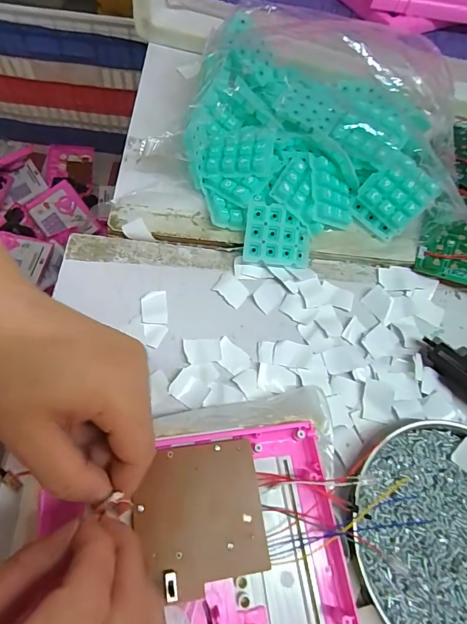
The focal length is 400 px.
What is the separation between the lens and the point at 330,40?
437mm

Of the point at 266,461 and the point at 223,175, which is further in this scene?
the point at 223,175

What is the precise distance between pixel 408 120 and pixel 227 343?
0.851 feet

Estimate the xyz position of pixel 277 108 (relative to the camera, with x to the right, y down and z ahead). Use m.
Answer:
(0.042, -0.195, 0.370)

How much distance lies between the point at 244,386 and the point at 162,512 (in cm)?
10.4

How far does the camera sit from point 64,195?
3.289ft

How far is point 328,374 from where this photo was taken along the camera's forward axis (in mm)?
318

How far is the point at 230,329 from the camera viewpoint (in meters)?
0.322

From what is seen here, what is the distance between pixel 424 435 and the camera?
29.9cm

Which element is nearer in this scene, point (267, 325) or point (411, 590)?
point (411, 590)

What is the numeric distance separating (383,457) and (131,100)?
1058mm

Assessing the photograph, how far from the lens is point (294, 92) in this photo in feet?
1.257

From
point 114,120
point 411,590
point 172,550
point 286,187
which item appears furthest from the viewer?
point 114,120

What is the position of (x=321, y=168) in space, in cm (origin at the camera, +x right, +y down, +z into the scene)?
(7.5, -12.3, 33.8)

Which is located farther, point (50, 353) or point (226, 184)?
point (226, 184)

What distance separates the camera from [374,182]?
14.05 inches

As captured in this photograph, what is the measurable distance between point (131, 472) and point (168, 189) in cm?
24.9

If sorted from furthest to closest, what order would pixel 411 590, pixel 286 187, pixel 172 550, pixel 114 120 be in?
pixel 114 120, pixel 286 187, pixel 411 590, pixel 172 550

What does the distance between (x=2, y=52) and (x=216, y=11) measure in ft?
2.525

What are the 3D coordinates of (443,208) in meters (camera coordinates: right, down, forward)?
(0.187, -0.094, 0.362)

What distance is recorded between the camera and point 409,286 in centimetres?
35.8

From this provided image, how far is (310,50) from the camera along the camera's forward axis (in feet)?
1.432

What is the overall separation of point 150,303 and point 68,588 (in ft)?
0.666
